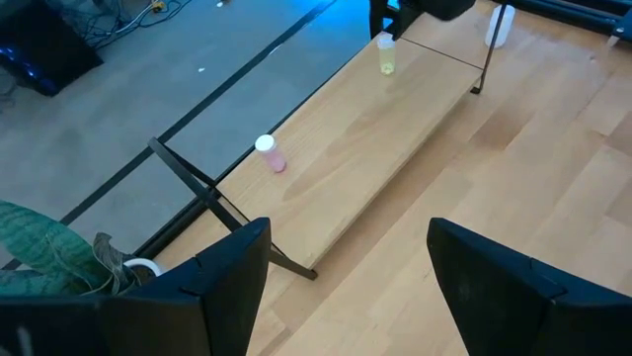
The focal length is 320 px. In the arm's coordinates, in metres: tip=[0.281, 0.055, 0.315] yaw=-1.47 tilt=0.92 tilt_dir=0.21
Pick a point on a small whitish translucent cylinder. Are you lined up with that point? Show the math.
Small whitish translucent cylinder: at (264, 143)
Where the gripper would land, going straight down: (367, 342)
Error right in the image ≈ -0.118 m
Error up in the image ≈ 0.232 m
Image right, in the arm's axes = (cos(yaw), sin(yaw)) = (cos(-1.47), sin(-1.47)) = (0.101, -0.995)
Image up, in the arm's axes = (-sin(yaw), cos(yaw)) = (0.995, 0.101)
Move = error right * image right + error up * image up = -0.118 * (0.101, -0.995) + 0.232 * (0.995, 0.101) = (0.219, 0.141) m
New position = tip + move = (0.281, 0.055) + (0.219, 0.141) = (0.500, 0.196) m
Length of the move = sqrt(0.219^2 + 0.141^2) = 0.260 m
Lined up (within 0.02 m)? 0.260 >= 0.02, so no
